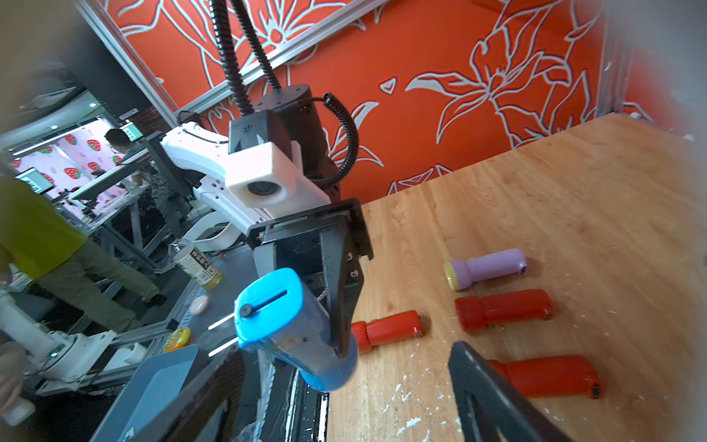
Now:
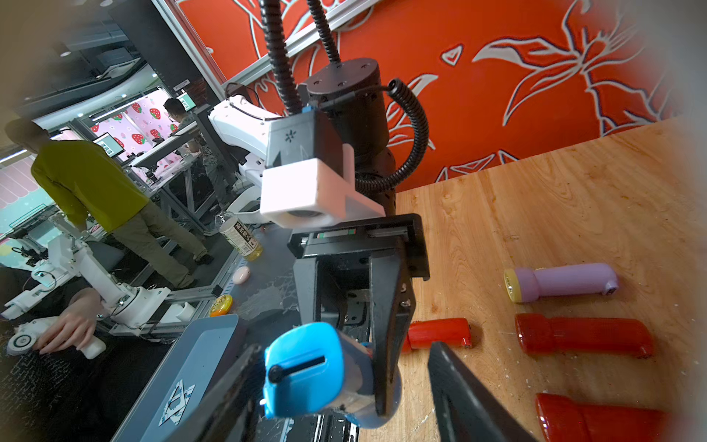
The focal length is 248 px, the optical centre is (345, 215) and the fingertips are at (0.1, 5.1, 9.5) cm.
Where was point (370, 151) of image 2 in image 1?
[312, 163]
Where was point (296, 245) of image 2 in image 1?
[254, 239]
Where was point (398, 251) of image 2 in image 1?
[343, 225]
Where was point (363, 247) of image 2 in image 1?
[313, 227]
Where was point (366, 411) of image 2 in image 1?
[328, 363]
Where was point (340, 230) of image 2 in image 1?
[293, 219]
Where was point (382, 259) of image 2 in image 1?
[330, 232]
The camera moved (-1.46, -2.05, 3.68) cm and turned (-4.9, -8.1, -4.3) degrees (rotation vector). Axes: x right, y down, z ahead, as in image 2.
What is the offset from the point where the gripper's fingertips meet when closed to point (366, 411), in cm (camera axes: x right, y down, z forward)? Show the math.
In image 1: (328, 363)
Lens distortion: small
With the camera's turn undone = (328, 363) rotated by (4.9, 8.1, 4.3) degrees = (353, 335)
Disparity in y = 335 - 411 = -76 px
Pixels from centre = 335 - 215 = 120 px
Depth = (focal length × move down - pixels from centre × move ahead) / disparity = (248 × (-2.05) - 120 × 3.68) / (-76) = (-508.4 - 441.6) / (-76) = -950 / (-76) = 12.5 cm
Right of the camera ≈ 1.0 cm
Down from the camera ≈ 9.3 cm
Offset = (right, down, depth) - fingertips = (1.0, 9.3, 12.5) - (0.1, 5.1, 9.5) = (0.9, 4.2, 3.0) cm
Would closing now pinch that exact spot? no
